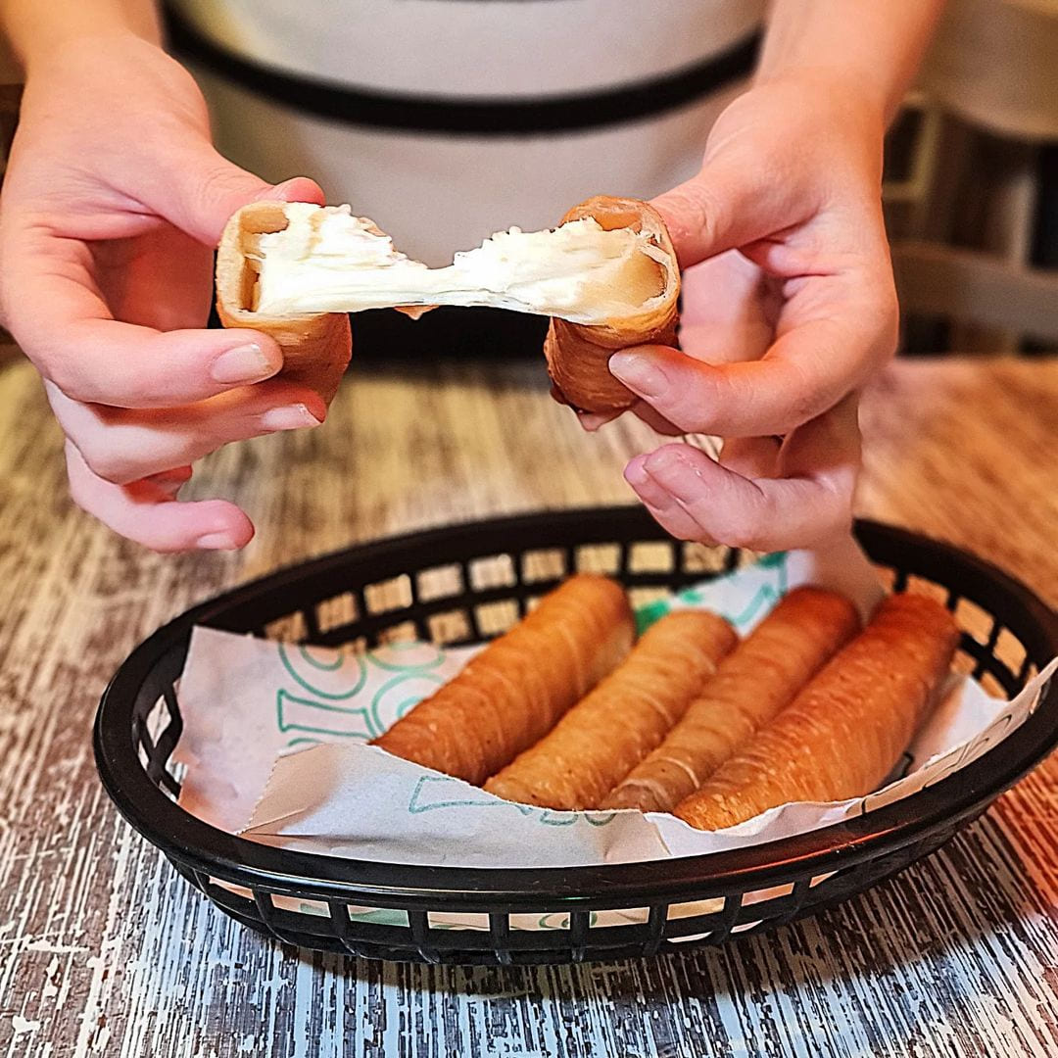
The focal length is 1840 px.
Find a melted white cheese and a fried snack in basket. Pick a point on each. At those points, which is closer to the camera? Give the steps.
Melted white cheese: pixel (472, 276), depth ≈ 41.7 cm
Fried snack in basket: pixel (838, 719), depth ≈ 51.1 cm
Comparison: 41.7 < 51.1
Answer: melted white cheese
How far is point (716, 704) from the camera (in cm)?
53.8
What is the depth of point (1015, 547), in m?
0.680
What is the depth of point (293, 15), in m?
0.736
